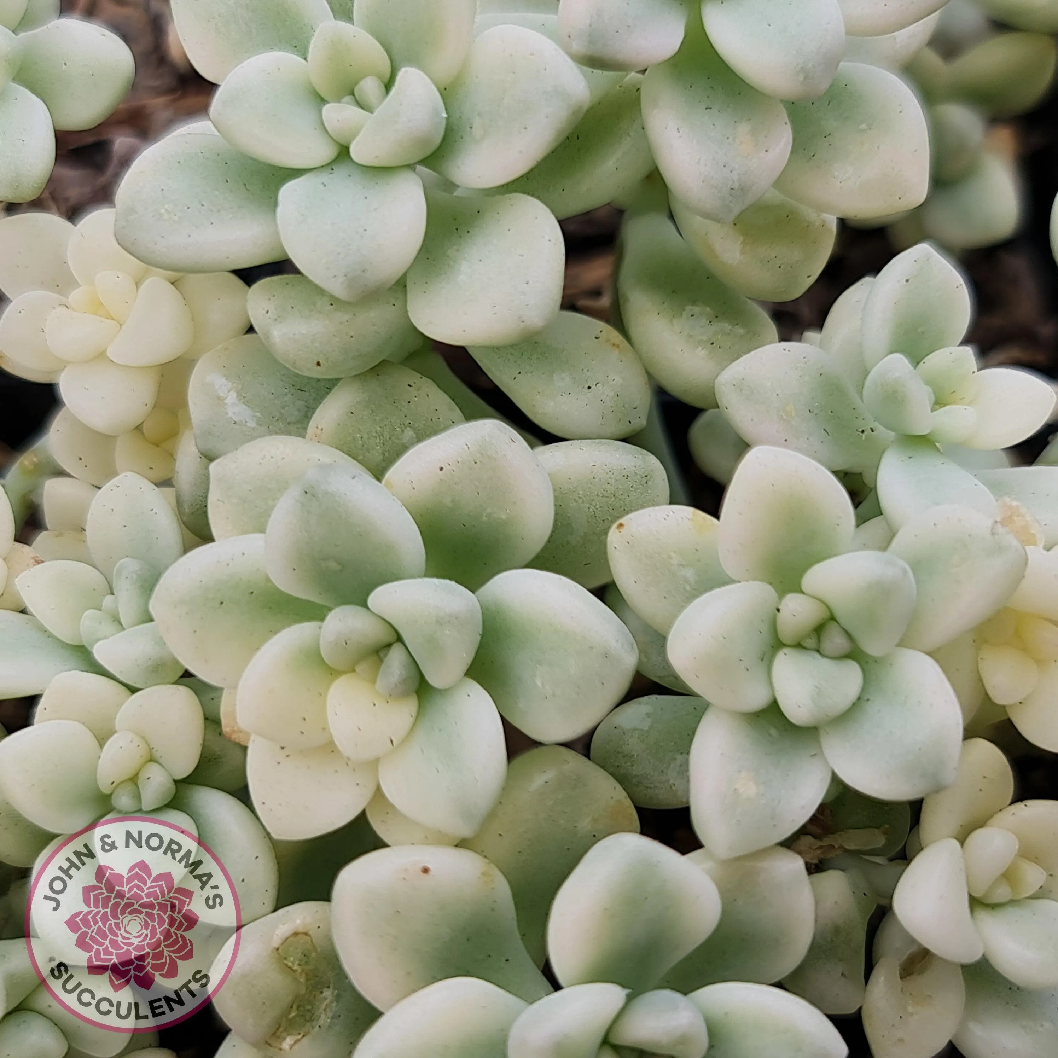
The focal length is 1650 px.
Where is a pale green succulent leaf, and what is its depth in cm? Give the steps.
Position in the image: (429, 924)
Edges: (331, 902), (547, 983)
Size in pixels = sqrt((547 - 331)**2 + (983 - 902)**2) = 231 px
Actual size ~ 2.3 cm
Depth = focal length * actual size / size in pixels = 1650 * 2.3 / 231 = 16.4 cm
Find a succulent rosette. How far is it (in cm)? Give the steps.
Position in the image: (390, 627)
Edges: (158, 585), (632, 674)
Size in pixels = sqrt((632 - 158)**2 + (674 - 585)**2) = 482 px
Actual size ~ 5.0 cm
Depth = focal length * actual size / size in pixels = 1650 * 5.0 / 482 = 17.1 cm
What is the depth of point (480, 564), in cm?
17.9
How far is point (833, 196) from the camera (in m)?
0.184
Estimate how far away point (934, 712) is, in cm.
16.2
